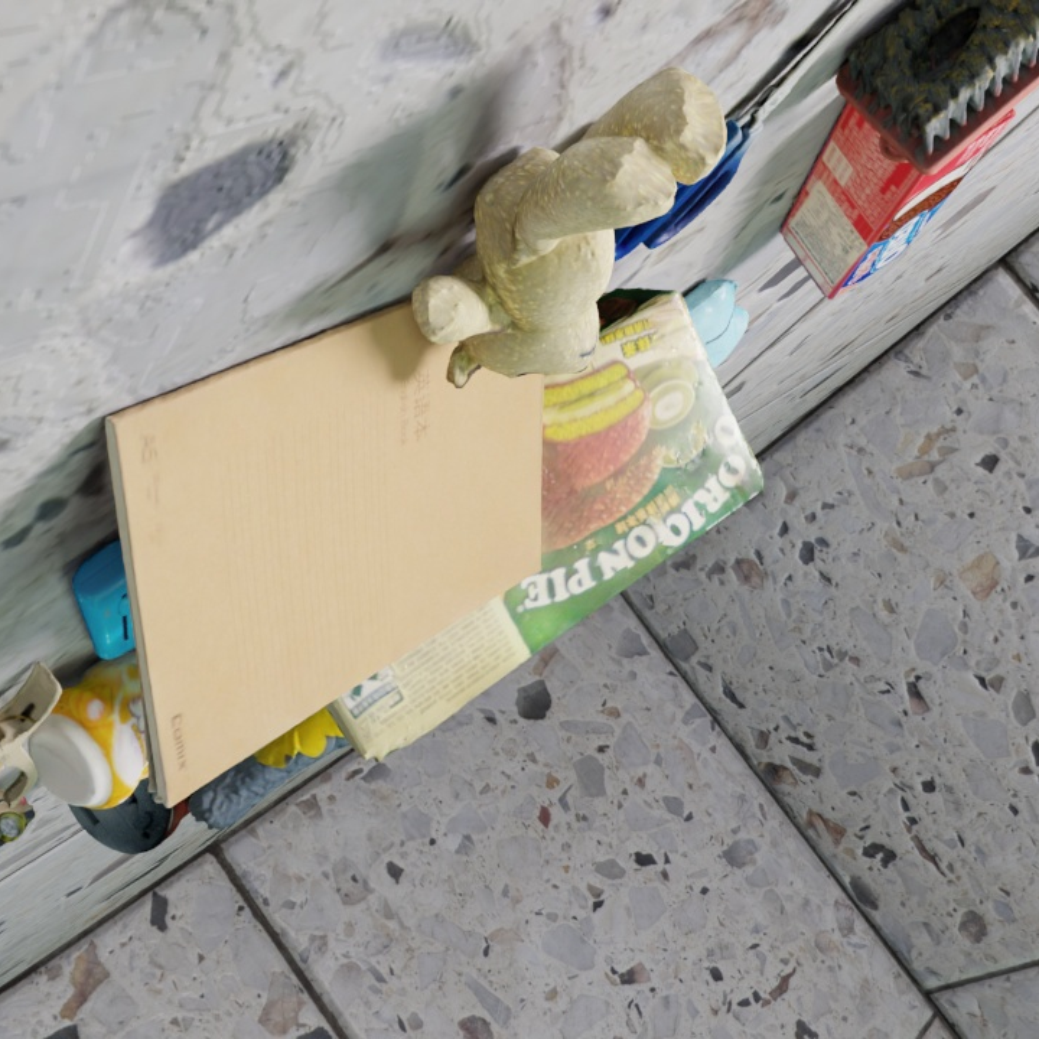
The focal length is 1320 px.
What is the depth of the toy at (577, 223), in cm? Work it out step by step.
Opposite edges: (673, 68), (457, 387)
True size ≈ 12.2 cm
Size in pixels = √((673 - 457)² + (387 - 68)²) = 385 px
Distance = focal length × true size / size in pixels = 1320 × 12.2 / 385 = 41.8 cm
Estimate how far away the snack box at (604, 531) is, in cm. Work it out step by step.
Opposite edges: (330, 710), (736, 417)
True size ≈ 23.7 cm
Size in pixels = √((736 - 330)² + (710 - 417)²) = 501 px
Distance = focal length × true size / size in pixels = 1320 × 23.7 / 501 = 62.4 cm
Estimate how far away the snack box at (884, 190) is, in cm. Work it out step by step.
Opposite edges: (996, 115), (839, 294)
True size ≈ 12.9 cm
Size in pixels = √((996 - 839)² + (294 - 115)²) = 238 px
Distance = focal length × true size / size in pixels = 1320 × 12.9 / 238 = 71.5 cm
